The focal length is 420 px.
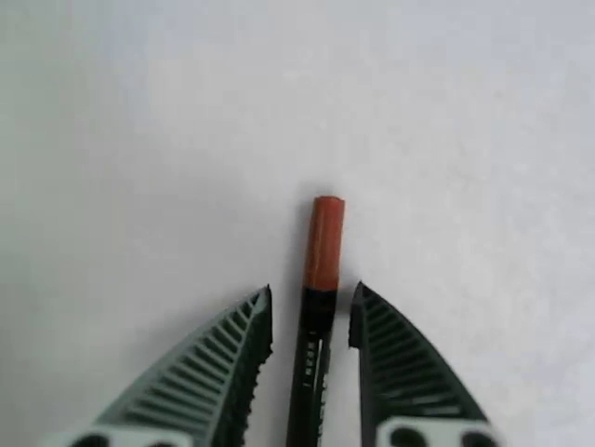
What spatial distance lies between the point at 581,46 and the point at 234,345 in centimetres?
13.4

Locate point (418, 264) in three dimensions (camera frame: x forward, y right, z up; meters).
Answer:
(0.132, 0.038, -0.013)

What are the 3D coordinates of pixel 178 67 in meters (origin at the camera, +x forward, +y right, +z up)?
(0.127, -0.036, 0.047)

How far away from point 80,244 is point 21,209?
21mm

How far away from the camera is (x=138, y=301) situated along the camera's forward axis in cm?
13.3

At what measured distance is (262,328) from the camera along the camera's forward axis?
11.3 centimetres

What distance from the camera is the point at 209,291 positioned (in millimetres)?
133

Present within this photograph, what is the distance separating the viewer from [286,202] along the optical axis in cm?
13.0

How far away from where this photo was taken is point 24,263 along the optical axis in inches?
5.21

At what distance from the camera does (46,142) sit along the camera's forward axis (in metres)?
0.129

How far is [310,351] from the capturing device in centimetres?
12.0

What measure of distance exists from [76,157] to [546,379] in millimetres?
164

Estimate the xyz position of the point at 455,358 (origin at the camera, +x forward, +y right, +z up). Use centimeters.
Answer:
(13.5, 5.0, -4.3)

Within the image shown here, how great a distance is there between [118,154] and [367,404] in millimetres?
100

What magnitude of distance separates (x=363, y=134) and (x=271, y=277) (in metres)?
0.053

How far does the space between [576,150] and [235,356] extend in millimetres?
118

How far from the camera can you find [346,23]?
0.126m

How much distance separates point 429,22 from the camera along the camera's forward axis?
4.95 inches
